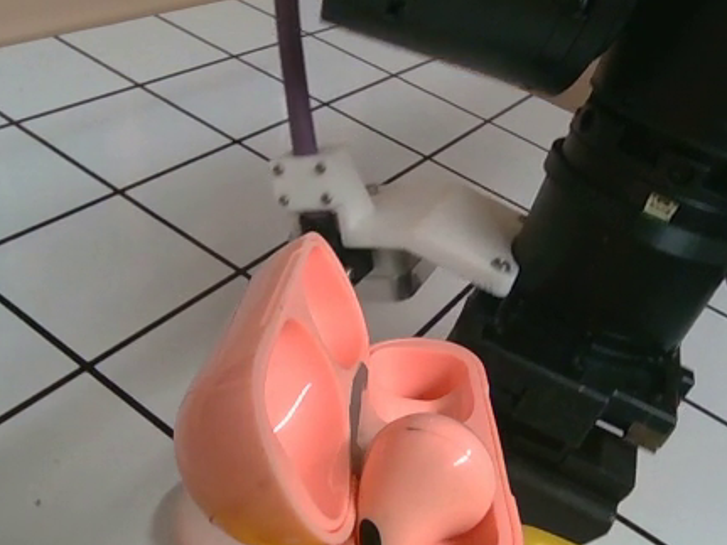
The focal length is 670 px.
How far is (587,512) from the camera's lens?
175 millimetres

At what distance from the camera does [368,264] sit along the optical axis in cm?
20.5

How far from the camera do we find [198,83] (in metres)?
0.539

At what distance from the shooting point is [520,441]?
0.181 metres

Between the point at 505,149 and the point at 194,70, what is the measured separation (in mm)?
259

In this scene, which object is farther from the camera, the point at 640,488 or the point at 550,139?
the point at 550,139

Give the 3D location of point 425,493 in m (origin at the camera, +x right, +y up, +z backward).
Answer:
(0.006, -0.023, -0.067)

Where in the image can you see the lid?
(270, 405)

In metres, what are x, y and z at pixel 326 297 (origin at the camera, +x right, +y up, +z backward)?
(-0.005, -0.004, -0.100)

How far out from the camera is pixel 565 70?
0.147 metres

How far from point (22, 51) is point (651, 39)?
507 millimetres

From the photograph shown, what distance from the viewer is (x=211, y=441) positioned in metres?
0.063

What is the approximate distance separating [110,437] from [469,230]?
18.1 centimetres

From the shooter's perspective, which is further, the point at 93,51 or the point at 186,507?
the point at 93,51

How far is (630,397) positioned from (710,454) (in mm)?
213

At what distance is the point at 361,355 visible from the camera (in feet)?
0.332

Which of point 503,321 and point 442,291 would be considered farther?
point 442,291

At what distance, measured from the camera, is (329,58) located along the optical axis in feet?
2.048
